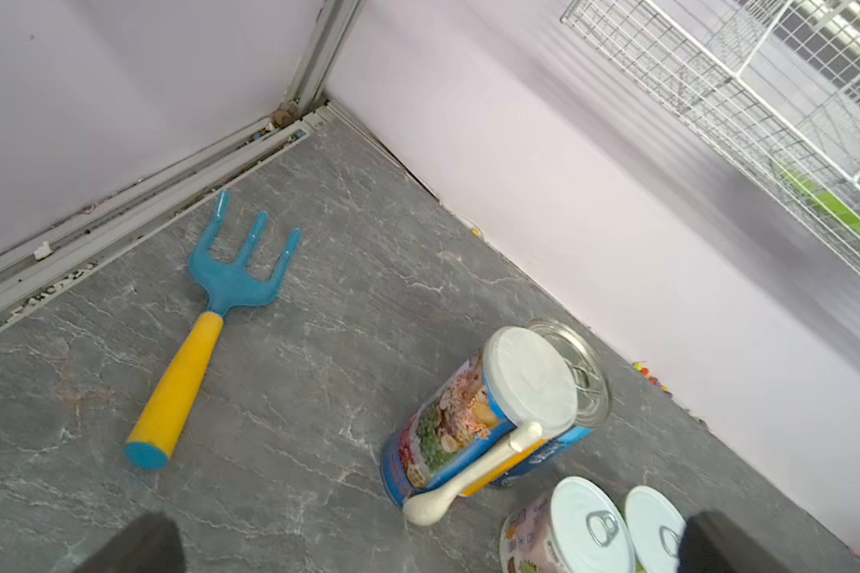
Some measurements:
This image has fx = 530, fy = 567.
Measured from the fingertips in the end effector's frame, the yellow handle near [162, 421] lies 0.152 m to the left, 0.140 m down and 0.168 m forward.
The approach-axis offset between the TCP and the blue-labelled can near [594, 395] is 0.243 m.
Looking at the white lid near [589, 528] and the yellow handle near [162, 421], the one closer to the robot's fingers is the yellow handle.
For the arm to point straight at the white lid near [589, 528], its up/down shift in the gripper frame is 0.255 m down.
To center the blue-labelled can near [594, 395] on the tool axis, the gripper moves 0.131 m to the right and 0.189 m down.
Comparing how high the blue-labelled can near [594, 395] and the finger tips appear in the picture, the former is higher.
